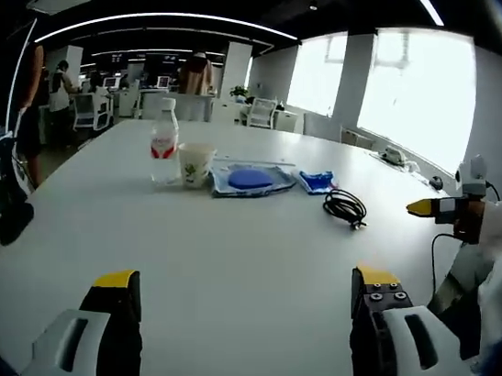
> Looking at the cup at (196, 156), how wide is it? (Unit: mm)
61mm
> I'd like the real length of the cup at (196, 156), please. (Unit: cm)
9.6cm
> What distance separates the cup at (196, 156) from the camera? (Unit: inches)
14.0in
